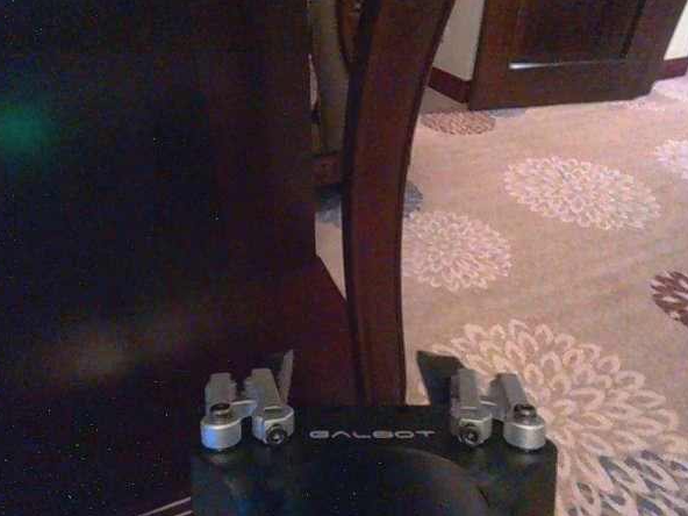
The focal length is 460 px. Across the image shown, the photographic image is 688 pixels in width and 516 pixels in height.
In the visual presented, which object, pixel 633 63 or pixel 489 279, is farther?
pixel 633 63

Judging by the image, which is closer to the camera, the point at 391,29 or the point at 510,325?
the point at 391,29

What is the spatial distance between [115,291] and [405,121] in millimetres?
551

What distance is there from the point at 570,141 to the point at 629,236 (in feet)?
2.022

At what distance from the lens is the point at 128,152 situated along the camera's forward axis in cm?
65.9

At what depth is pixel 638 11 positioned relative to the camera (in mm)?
1826

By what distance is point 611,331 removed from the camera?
3.062 ft

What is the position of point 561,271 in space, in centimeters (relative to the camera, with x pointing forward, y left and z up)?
(108.8, -51.8, -3.2)

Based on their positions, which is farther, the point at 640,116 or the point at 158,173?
the point at 640,116

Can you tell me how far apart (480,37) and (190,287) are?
1572 mm

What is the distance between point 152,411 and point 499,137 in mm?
1513

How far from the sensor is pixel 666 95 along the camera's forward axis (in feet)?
6.852

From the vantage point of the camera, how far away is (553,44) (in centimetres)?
184.0

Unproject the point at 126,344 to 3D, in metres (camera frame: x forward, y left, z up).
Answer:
(0.774, 0.378, -0.150)

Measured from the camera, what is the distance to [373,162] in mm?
474

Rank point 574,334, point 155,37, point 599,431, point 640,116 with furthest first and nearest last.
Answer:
point 640,116
point 574,334
point 599,431
point 155,37

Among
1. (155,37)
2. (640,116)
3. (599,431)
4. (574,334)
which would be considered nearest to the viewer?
(155,37)

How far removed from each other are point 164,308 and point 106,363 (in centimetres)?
12.9

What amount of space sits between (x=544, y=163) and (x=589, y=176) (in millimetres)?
147

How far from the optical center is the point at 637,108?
6.454ft

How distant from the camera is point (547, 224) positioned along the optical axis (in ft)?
4.083

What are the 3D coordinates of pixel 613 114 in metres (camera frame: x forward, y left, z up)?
(1.905, -1.120, 0.599)

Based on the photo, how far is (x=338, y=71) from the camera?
1.093 m
